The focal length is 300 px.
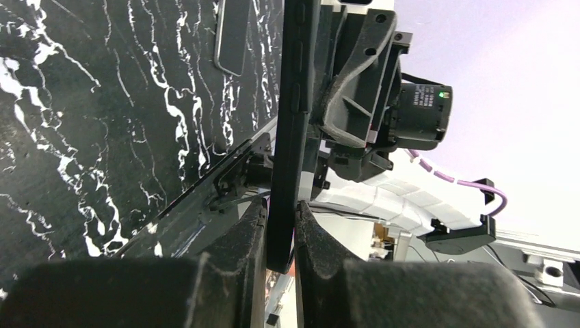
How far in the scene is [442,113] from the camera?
0.281m

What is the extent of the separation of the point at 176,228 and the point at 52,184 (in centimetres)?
17.0

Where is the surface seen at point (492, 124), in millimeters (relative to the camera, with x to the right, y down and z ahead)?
(436, -90, 615)

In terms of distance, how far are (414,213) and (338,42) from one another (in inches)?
12.89

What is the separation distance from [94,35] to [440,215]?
463mm

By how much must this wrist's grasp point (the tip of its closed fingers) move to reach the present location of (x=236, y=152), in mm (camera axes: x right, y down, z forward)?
(-80, -42, 360)

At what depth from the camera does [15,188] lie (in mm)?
208

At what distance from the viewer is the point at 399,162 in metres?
0.375

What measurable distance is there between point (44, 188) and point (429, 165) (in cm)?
42.0

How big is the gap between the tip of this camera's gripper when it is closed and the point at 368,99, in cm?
11.6

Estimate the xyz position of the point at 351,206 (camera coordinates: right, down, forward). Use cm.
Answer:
(10.7, 6.3, 47.7)

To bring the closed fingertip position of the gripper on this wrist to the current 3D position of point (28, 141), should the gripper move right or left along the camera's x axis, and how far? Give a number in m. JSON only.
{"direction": "left", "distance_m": 0.184}

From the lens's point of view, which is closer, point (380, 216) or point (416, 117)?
point (416, 117)

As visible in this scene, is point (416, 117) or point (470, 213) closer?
point (416, 117)

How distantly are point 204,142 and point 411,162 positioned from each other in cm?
28.1

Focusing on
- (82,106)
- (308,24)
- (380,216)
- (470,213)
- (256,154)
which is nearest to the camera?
(308,24)

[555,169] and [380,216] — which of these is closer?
[380,216]

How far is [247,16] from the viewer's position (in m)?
0.475

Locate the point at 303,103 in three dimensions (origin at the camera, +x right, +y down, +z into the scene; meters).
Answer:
(0.007, -0.024, 0.112)

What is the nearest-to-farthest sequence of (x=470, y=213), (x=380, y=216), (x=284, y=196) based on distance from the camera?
(x=284, y=196), (x=470, y=213), (x=380, y=216)

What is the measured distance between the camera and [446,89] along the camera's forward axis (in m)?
0.282

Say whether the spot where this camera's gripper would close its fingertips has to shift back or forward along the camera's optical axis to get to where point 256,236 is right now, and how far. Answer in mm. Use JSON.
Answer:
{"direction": "back", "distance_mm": 57}

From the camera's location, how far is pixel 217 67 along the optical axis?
42.3 cm

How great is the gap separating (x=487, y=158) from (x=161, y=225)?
0.678 meters

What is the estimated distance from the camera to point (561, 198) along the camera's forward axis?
64.1 centimetres

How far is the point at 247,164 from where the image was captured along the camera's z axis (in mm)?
521

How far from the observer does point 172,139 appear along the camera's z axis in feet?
1.160
